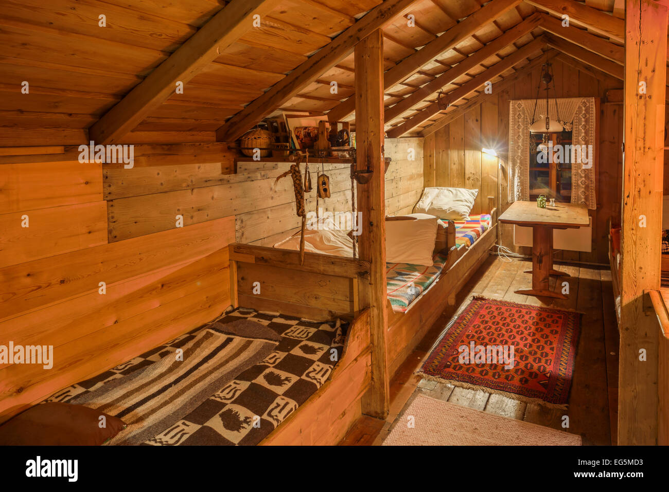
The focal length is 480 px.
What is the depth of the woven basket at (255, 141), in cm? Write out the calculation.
Edge pixels: (240, 142), (274, 142)
Real size across the line of sight ≈ 21.5 cm
Apparent size = 274 - 240 = 34 px
Distance = focal length * real size / apparent size = 480 * 21.5 / 34 = 303.5 cm
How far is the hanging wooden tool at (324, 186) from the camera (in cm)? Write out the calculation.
Edge pixels: (322, 173), (323, 198)
Real size across the line of sight ≈ 14.5 cm
Apparent size = sqrt((323 - 322)^2 + (198 - 173)^2) = 25 px
Distance = focal length * real size / apparent size = 480 * 14.5 / 25 = 278.4 cm
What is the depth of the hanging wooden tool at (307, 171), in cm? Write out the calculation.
Edge pixels: (306, 150), (310, 191)
Real size across the line of sight ≈ 24.2 cm
Apparent size = sqrt((310 - 306)^2 + (191 - 150)^2) = 41 px
Distance = focal length * real size / apparent size = 480 * 24.2 / 41 = 283.3 cm
